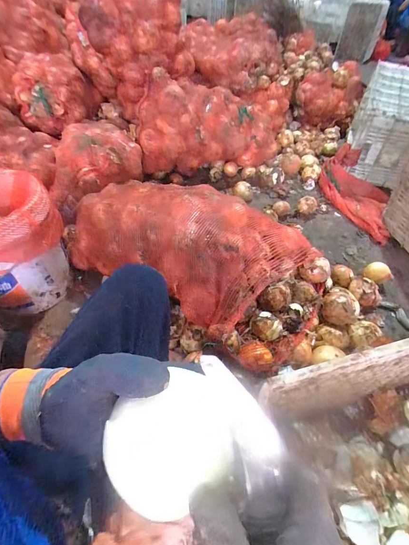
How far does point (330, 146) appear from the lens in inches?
59.98

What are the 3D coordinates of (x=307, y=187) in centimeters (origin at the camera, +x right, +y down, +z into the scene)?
(49.1, -40.4, 133.0)

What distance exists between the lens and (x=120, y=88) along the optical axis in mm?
1321

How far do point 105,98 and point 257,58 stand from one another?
0.80 meters

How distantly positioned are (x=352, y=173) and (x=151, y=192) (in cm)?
105.9

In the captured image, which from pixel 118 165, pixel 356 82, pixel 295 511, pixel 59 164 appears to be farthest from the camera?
pixel 356 82

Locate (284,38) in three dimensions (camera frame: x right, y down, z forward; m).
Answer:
(0.544, -1.582, 1.884)

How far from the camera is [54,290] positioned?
0.84 metres

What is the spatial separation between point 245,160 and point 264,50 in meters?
0.57

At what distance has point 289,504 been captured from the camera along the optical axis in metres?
0.15

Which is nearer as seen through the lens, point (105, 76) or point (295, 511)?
point (295, 511)

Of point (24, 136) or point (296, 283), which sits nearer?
point (296, 283)

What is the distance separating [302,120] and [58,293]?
1.72 meters

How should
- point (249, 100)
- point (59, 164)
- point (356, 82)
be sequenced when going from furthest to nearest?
1. point (356, 82)
2. point (249, 100)
3. point (59, 164)

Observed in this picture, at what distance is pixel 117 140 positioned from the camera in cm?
109.1

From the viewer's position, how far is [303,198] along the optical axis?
1.16 meters

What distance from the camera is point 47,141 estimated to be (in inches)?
44.10

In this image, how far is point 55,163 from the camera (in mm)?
1117

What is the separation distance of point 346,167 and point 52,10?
1.69 metres

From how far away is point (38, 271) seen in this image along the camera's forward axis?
2.442 ft

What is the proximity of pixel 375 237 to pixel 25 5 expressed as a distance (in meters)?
1.82

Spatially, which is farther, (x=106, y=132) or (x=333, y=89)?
(x=333, y=89)

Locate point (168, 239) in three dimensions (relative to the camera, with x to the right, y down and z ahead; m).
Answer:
(-0.085, -0.079, 0.665)
